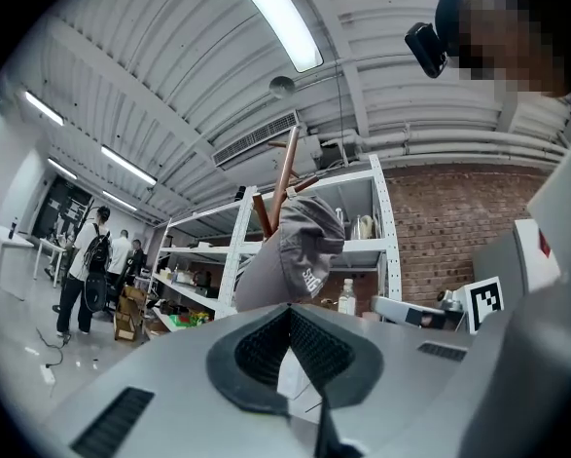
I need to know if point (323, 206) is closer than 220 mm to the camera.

no

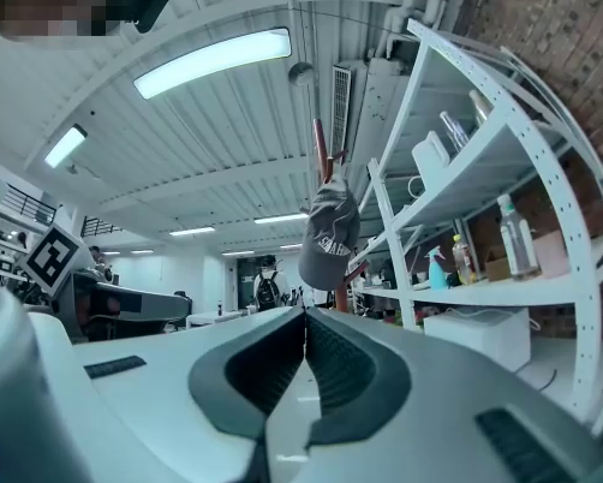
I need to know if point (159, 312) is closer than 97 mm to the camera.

no

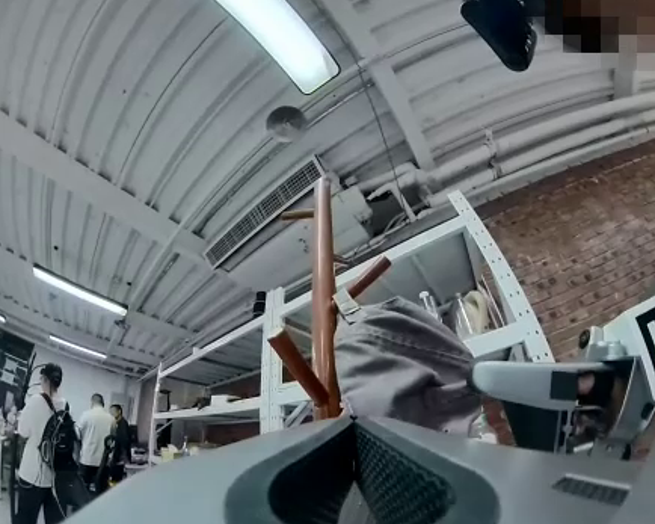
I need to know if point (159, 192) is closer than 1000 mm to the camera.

no

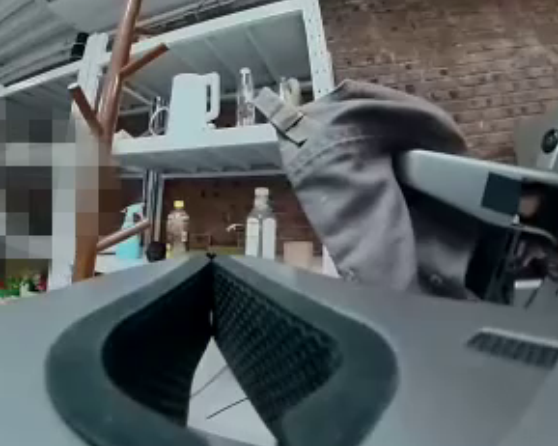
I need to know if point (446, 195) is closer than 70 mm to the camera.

no

